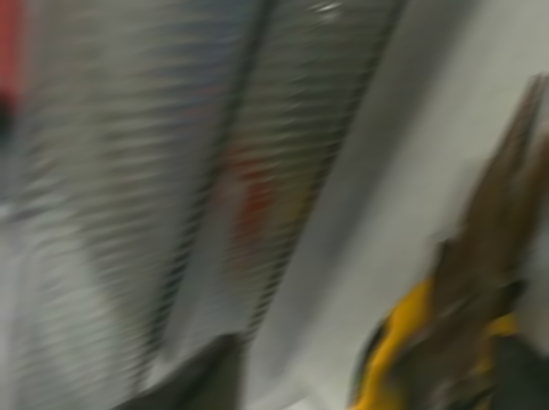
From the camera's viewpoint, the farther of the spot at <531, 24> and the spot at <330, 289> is the spot at <330, 289>.
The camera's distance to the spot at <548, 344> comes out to 23.3 centimetres.
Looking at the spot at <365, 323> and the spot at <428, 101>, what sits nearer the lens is the spot at <428, 101>.
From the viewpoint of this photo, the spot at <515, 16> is 22.2 centimetres away.
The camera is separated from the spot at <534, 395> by 10.0 centimetres.
